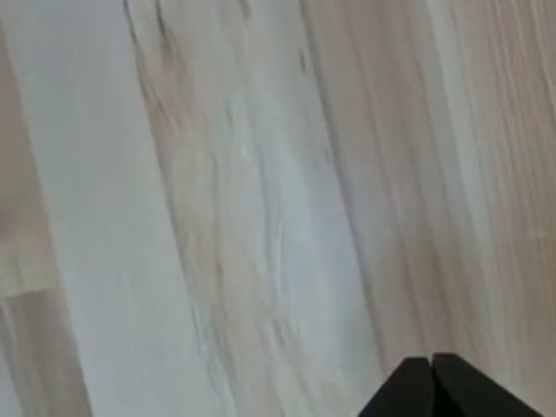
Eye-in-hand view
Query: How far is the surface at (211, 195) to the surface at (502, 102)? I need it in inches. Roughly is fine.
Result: Straight line: 3 in.
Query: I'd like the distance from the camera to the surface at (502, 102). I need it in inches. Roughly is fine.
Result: That's 6 in.
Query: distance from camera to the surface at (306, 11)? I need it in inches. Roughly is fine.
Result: Somewhere near 7 in.
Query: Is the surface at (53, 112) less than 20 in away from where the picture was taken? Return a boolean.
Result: true
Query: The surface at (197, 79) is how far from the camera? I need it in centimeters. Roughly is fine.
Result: Estimated at 20 cm.
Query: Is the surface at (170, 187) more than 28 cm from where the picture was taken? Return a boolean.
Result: false
